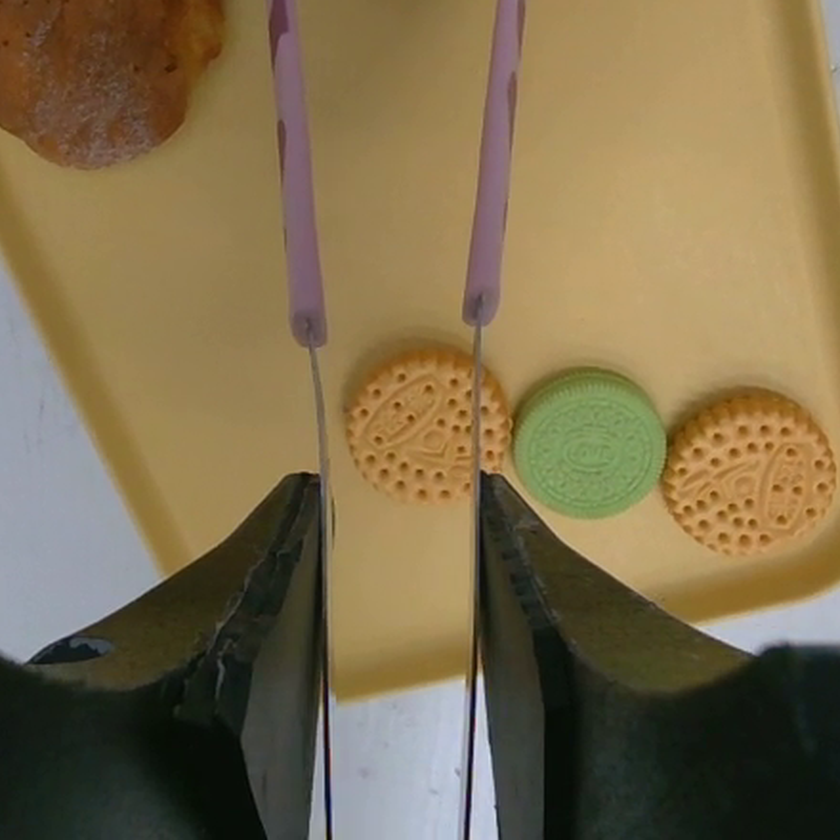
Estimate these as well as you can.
Which side border of the image, left or right, has more space between it and the green macaron?
a: right
b: left
b
In the camera's view, which way, left or right, should the green macaron be pushed to move it toward the gripper?
a: left
b: right
a
